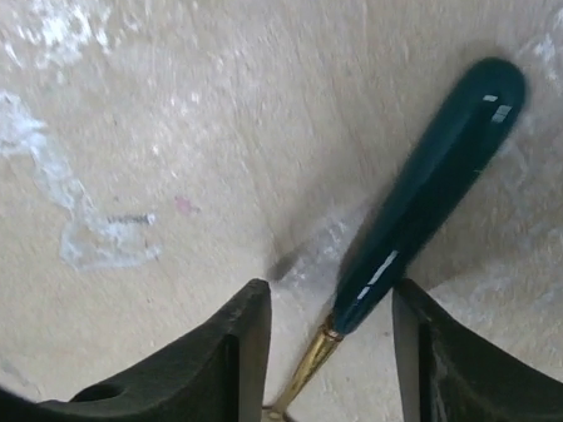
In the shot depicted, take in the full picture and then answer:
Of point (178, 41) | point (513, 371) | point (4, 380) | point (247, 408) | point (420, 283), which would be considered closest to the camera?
point (513, 371)

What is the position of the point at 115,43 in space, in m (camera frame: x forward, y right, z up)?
(0.128, -0.037, 0.038)

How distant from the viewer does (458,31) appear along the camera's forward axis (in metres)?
0.11

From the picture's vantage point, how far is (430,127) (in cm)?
12.1

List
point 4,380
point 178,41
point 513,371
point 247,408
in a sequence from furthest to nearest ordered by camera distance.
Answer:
1. point 4,380
2. point 178,41
3. point 247,408
4. point 513,371

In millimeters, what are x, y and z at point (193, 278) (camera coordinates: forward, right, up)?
(162, -25, -20)

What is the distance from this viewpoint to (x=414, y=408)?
10.5 cm

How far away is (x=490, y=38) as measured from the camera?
0.11m

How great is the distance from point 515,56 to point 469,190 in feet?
0.11

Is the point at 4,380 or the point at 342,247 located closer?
the point at 342,247

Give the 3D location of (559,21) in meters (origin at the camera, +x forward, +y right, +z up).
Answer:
(0.104, 0.055, 0.038)

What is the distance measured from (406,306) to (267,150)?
50 mm

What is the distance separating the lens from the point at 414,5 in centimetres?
10.9

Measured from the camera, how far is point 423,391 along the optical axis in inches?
3.71

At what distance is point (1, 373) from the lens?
0.21m

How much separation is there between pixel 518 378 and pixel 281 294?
3.52 inches

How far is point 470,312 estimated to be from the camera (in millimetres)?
147

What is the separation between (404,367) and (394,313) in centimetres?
2.6

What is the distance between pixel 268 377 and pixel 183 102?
9.5cm

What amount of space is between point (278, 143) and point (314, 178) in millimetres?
12

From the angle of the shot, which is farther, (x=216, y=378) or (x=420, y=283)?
(x=420, y=283)

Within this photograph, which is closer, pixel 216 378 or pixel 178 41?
pixel 216 378

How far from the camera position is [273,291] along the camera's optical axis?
0.520 ft
